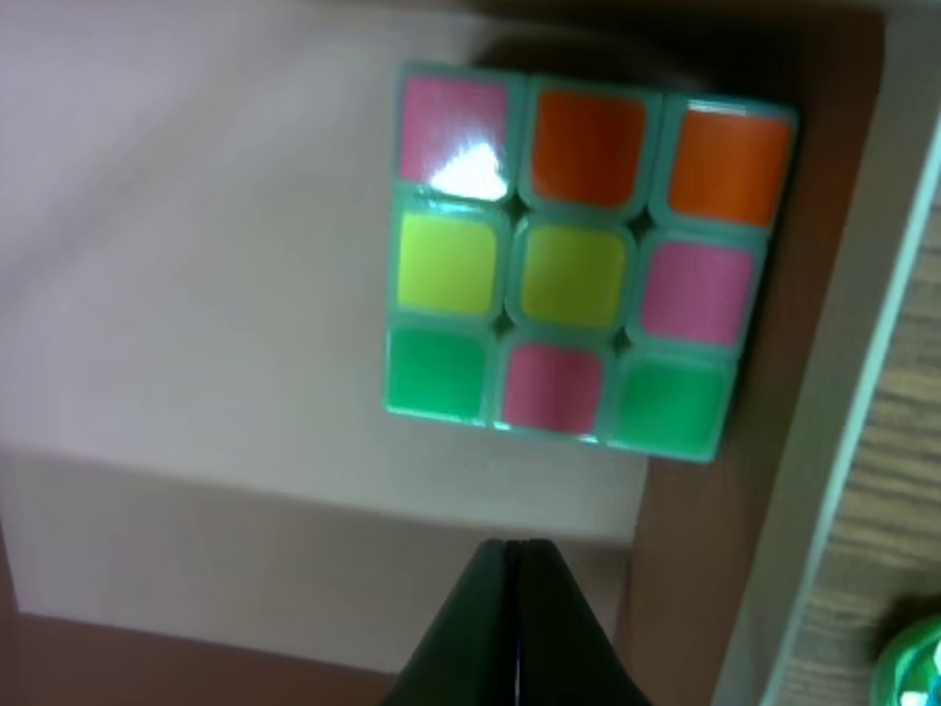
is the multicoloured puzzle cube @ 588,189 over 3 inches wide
No.
